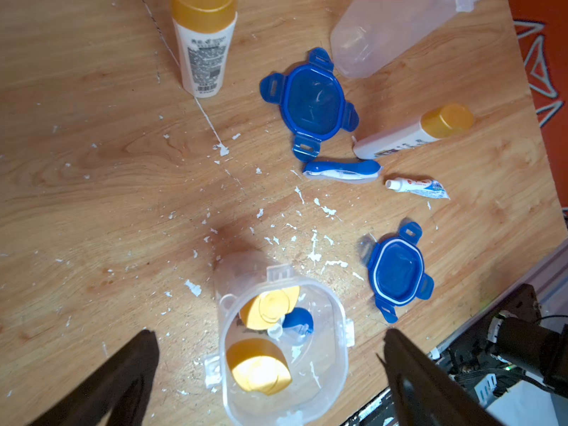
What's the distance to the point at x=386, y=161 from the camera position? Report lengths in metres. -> 0.332 m
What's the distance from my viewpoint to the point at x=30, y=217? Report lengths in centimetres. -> 19.6 cm
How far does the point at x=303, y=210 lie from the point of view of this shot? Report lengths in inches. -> 11.4 in
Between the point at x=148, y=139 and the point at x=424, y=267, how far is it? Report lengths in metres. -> 0.374 m
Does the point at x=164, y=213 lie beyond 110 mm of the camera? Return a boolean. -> true
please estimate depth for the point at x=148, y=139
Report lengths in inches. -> 9.0 in
